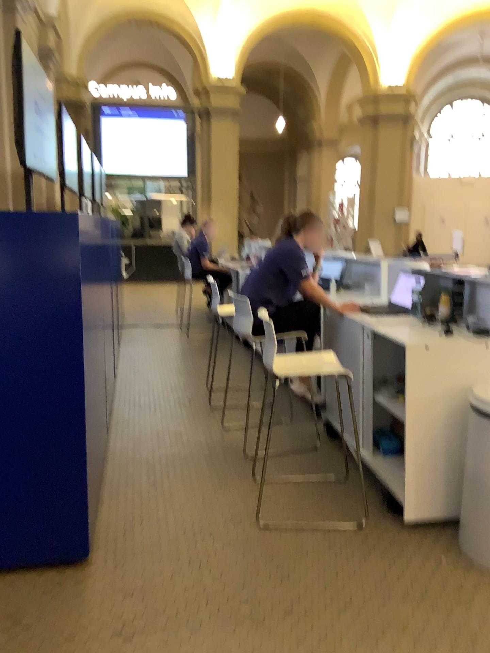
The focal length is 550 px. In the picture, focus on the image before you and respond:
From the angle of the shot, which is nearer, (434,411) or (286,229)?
(434,411)

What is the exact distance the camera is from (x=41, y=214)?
2158 mm

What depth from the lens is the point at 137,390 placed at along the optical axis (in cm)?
466

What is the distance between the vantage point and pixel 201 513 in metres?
2.75

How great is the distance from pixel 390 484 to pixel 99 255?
1826 millimetres

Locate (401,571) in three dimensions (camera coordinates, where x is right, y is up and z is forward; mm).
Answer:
(653, -1042, 2305)

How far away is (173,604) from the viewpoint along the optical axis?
82.2 inches

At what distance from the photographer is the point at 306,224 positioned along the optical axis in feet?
11.3

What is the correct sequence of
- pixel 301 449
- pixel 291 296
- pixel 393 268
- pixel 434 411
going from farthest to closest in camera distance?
pixel 393 268 → pixel 301 449 → pixel 291 296 → pixel 434 411

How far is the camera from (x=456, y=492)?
8.71ft

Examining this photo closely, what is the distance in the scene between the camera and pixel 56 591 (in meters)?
2.15

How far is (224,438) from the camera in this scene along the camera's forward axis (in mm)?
3725

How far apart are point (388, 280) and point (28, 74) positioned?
2788mm

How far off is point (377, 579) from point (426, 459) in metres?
0.60

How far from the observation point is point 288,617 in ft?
6.65

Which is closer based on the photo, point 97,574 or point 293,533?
point 97,574

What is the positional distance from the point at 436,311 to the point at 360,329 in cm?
55

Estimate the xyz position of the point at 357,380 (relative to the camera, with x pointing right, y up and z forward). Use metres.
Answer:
(0.67, -0.33, 3.27)

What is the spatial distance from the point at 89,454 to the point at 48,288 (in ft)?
4.49

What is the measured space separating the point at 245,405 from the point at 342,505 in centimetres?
166

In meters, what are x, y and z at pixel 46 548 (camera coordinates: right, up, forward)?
(-0.82, -0.92, 2.25)

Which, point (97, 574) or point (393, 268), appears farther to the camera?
point (393, 268)

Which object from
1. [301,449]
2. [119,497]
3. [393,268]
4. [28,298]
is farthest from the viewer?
[393,268]
